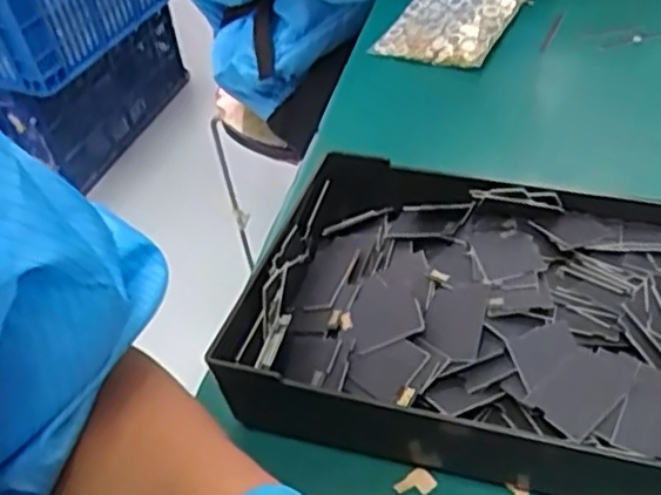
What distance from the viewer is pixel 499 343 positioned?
34.3 centimetres

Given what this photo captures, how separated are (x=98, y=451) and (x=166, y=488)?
0.047 meters

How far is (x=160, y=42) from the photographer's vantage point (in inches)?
77.51

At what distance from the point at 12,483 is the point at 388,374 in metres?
0.159

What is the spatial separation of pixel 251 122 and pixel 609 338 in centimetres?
81.6

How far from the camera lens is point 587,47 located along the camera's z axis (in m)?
0.633

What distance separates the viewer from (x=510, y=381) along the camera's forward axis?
332 mm

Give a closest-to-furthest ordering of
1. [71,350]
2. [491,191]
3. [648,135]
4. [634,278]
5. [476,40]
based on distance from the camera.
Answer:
[71,350] < [634,278] < [491,191] < [476,40] < [648,135]

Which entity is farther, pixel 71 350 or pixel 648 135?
pixel 648 135

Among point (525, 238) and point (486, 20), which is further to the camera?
point (486, 20)

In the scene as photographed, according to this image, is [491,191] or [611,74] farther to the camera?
[611,74]

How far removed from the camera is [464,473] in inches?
14.02

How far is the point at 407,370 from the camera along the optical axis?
13.82 inches

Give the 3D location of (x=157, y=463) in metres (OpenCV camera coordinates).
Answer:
(-0.063, 0.080, 0.286)

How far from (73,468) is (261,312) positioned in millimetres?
119

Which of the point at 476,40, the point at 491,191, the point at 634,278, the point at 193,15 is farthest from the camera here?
the point at 193,15

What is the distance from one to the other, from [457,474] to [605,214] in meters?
0.162

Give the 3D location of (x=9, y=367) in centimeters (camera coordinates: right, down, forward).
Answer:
(-11.8, 4.5, 29.9)

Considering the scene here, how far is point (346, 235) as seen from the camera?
43.3 cm

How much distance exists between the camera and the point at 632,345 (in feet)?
1.095

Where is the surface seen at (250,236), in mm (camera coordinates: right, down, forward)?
(-130, -16, 1318)

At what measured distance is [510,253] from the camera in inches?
15.23

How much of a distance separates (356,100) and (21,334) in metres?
0.637
